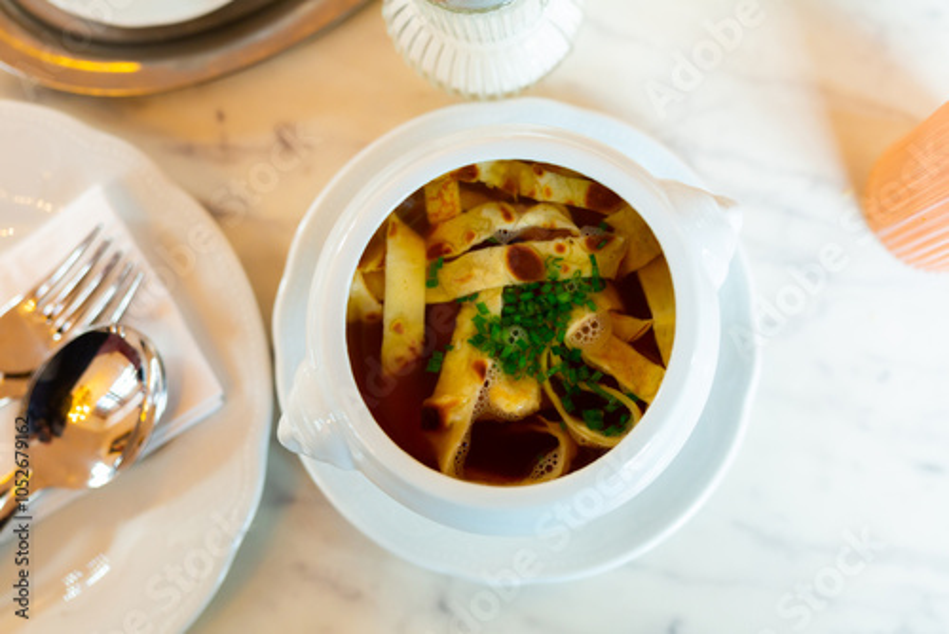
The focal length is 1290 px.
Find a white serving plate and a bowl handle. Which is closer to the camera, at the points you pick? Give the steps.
White serving plate: pixel (555, 540), depth ≈ 44.9 cm
Bowl handle: pixel (314, 422), depth ≈ 39.0 cm
Depths: 39.0 < 44.9
Closer to the camera: bowl handle
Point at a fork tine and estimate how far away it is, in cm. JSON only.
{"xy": [88, 297], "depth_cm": 47.7}
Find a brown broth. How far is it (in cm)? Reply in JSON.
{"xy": [439, 335], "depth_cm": 41.6}
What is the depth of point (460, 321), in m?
0.414
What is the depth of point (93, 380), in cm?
47.6
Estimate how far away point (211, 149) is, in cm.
50.8
